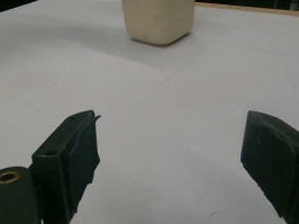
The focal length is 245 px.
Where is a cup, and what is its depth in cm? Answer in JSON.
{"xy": [158, 14], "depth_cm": 29.9}
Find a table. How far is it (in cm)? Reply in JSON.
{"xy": [165, 88], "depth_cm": 25.1}
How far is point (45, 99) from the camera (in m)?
0.253
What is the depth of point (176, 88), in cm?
24.9
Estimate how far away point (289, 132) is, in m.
0.081
